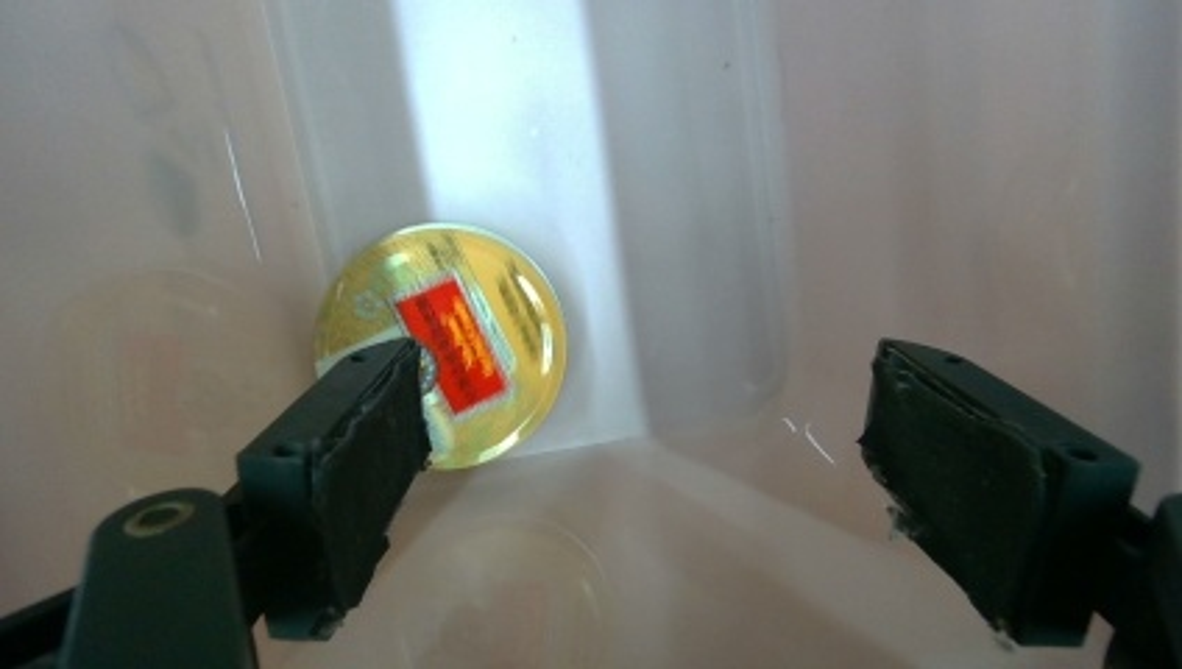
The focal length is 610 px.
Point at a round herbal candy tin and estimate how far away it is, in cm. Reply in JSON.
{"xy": [441, 285], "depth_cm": 17.0}
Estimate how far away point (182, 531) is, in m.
0.057
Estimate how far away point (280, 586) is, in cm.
6.4
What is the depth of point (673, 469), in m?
0.210
